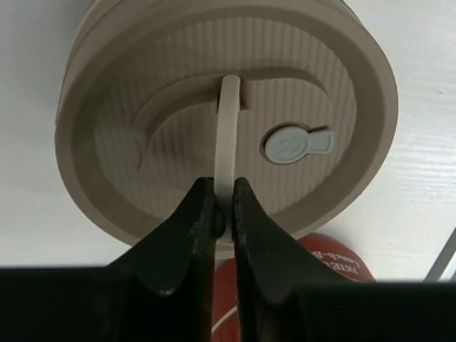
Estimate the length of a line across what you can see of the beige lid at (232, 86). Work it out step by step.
True span ≈ 9.9 cm
Edges: (62, 93), (394, 81)
Span in the image = sqrt((394 - 62)^2 + (93 - 81)^2) = 332 px
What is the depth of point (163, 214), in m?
0.17
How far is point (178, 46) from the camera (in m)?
0.13
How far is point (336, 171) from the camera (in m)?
0.17
